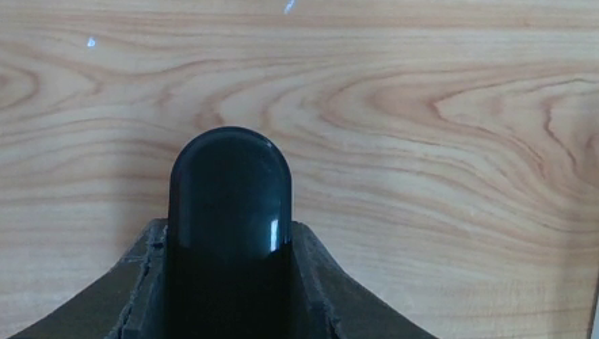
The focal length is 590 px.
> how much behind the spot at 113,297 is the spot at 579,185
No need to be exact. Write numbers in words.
One hundred thirteen millimetres.
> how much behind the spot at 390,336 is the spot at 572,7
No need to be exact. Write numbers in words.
One hundred thirty millimetres.
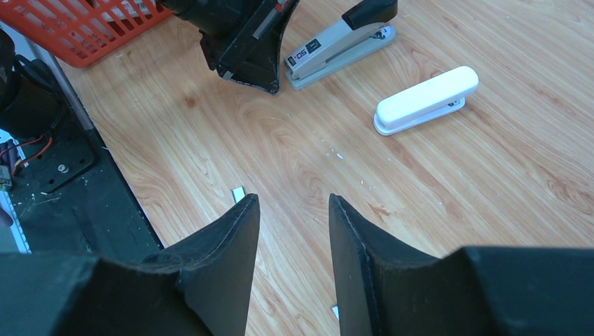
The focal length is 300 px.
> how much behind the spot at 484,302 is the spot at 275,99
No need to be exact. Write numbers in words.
Three hundred thirty-eight millimetres.
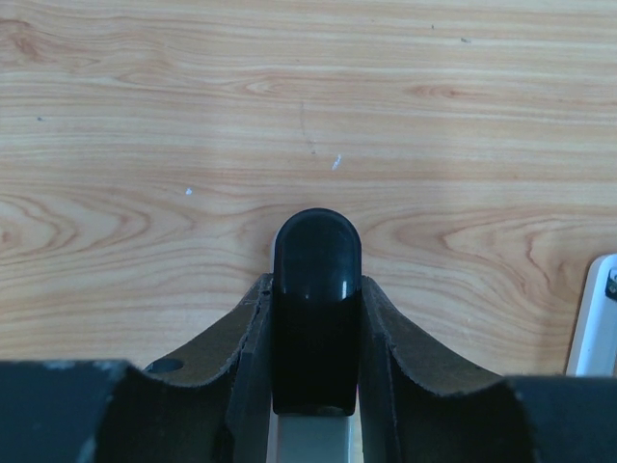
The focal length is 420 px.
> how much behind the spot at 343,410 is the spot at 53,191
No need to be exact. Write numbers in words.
Fifty-one millimetres.
